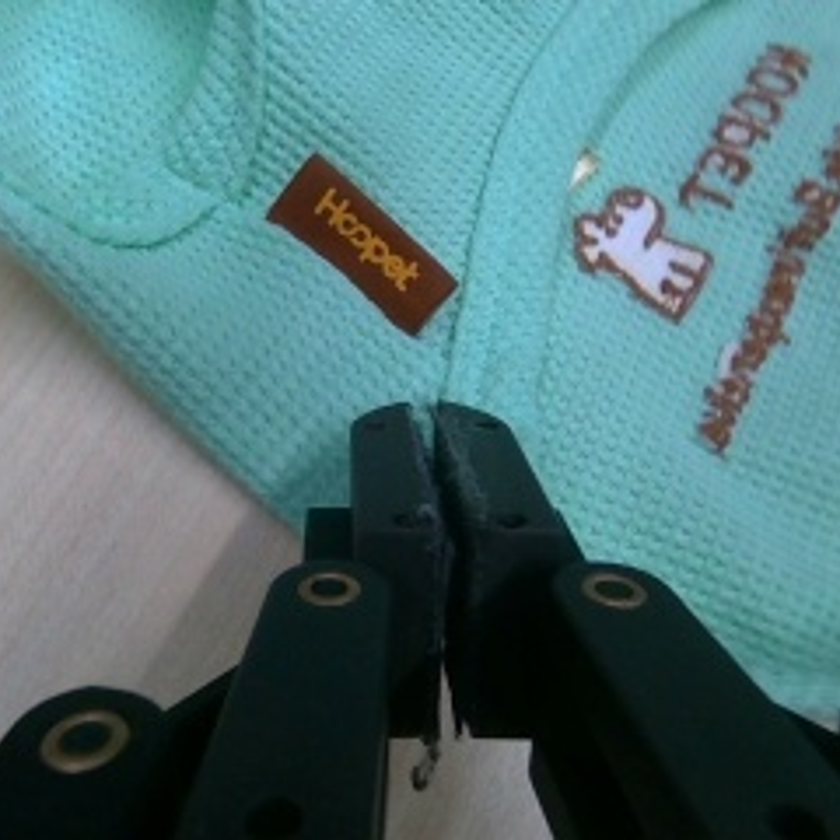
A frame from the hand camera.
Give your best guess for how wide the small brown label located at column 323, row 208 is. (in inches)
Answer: 0.4 in
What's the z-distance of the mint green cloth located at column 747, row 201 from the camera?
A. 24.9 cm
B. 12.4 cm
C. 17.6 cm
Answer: B
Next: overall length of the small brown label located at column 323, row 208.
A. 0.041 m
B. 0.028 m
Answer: B
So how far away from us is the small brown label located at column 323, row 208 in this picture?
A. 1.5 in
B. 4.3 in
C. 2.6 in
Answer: B
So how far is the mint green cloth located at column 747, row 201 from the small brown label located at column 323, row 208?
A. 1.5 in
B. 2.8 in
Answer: B
